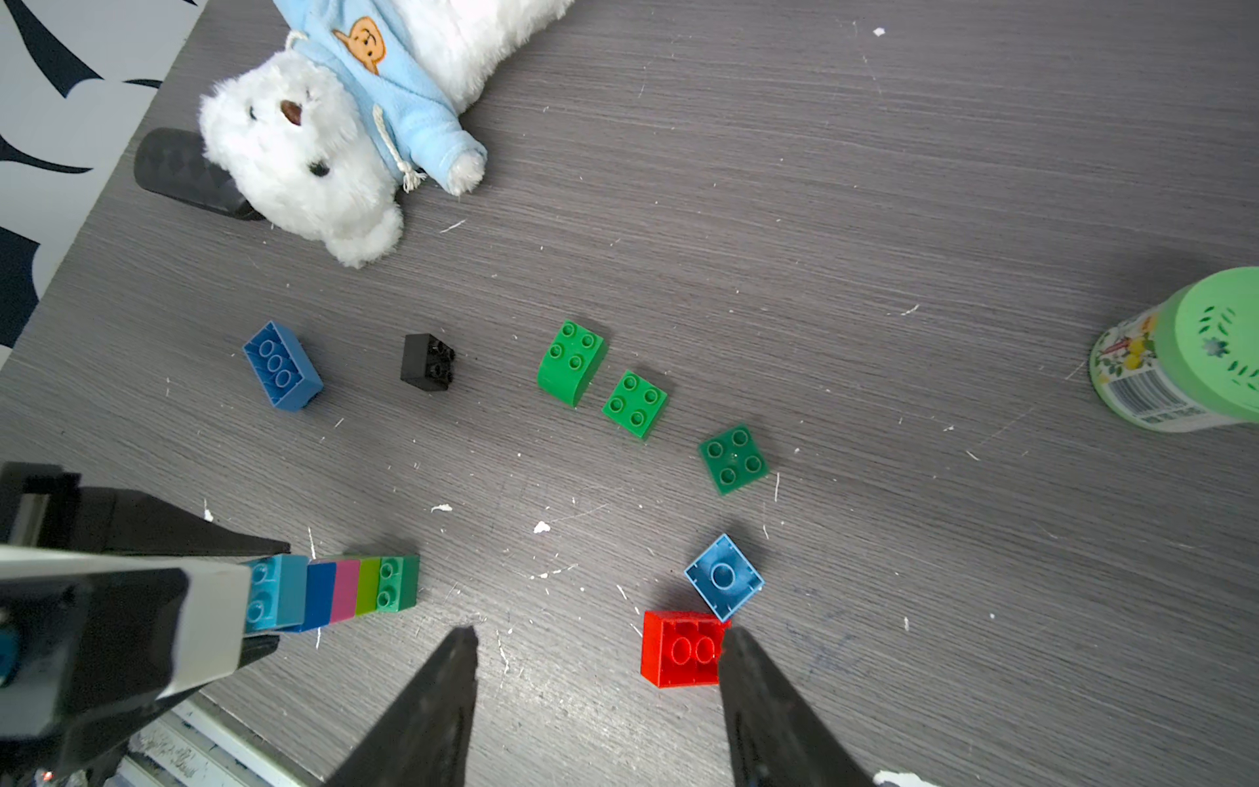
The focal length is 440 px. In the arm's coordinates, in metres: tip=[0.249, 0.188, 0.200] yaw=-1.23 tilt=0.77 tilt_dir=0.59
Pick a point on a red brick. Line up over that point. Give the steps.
Red brick: pixel (675, 648)
Spot straight below the gripper: (679, 575)
Error right in the picture ≈ -0.002 m
Error up in the picture ≈ -0.032 m
Picture right, in the arm's axes = (cos(yaw), sin(yaw)) = (cos(-1.23), sin(-1.23)) = (0.334, -0.942)
Picture up, in the arm's axes = (-sin(yaw), cos(yaw)) = (0.942, 0.334)
Move = error right × picture right + error up × picture up = -0.002 × (0.334, -0.942) + (-0.032) × (0.942, 0.334) = (-0.031, -0.009) m
Goal = tip + move = (0.249, 0.188) + (-0.031, -0.009) = (0.218, 0.179) m
Length of the move = √((-0.031)² + (-0.009)²) = 0.032 m
Lined up to begin with (within 0.02 m)? 0.032 ≥ 0.02, so no
